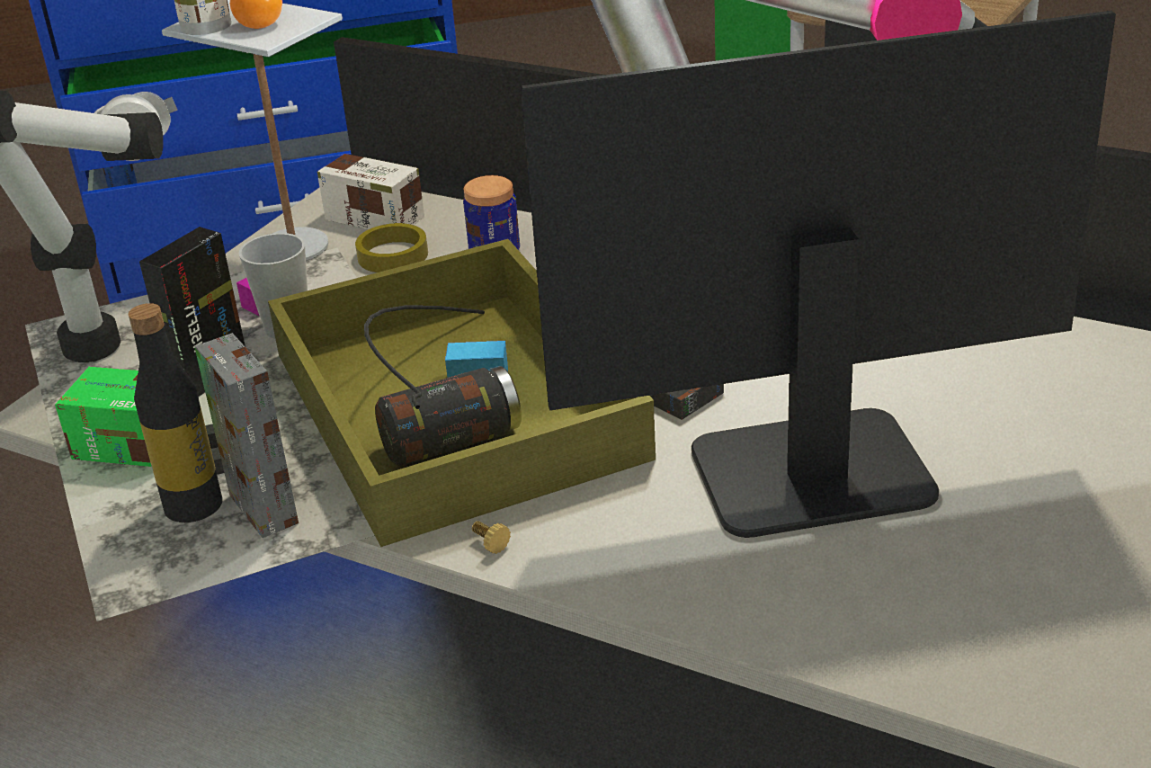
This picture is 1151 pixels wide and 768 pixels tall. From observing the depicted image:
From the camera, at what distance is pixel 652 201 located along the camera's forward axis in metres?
1.329

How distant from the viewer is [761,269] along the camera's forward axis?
1386 mm

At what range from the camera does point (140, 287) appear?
113.23 inches

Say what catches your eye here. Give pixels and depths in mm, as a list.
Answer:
- bolt (493, 536): 1441 mm

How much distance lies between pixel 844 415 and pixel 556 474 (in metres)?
0.293

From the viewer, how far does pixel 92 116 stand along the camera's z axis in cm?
164.6

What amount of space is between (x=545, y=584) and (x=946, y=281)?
475 mm

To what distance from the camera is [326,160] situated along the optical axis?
2.647 m

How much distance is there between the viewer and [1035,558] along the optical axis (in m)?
1.404

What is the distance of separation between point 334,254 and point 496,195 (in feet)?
0.815

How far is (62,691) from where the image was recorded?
7.338ft

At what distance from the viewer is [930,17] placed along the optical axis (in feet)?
5.425

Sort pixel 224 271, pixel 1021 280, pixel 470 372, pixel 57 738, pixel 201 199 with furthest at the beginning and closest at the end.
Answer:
pixel 201 199 > pixel 57 738 > pixel 224 271 > pixel 470 372 > pixel 1021 280

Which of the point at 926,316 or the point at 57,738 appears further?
the point at 57,738

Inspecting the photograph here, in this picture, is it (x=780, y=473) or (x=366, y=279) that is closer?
(x=780, y=473)

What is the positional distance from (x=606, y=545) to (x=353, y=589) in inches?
40.15

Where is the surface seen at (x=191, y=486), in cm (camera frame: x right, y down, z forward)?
(-38.3, 10.3, 150.6)

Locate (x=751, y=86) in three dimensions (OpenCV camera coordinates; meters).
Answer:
(0.150, -0.253, 1.286)
